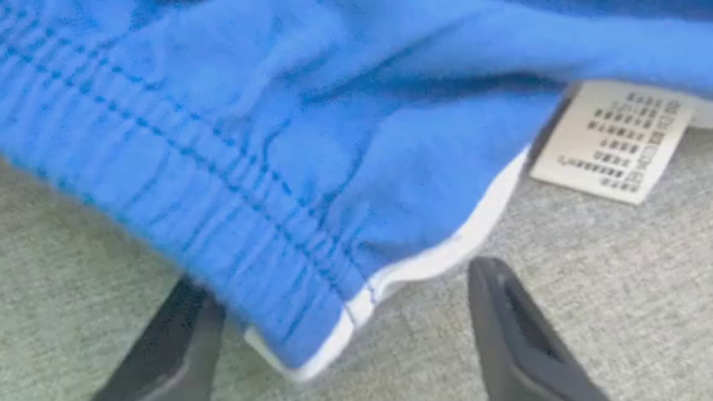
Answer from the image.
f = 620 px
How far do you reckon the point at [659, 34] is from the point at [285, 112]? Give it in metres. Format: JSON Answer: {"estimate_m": 0.081}
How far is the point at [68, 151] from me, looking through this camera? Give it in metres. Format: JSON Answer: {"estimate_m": 0.085}
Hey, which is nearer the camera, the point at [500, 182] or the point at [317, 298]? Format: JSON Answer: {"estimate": "point at [317, 298]"}
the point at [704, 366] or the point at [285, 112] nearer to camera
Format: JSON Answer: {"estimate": "point at [285, 112]"}
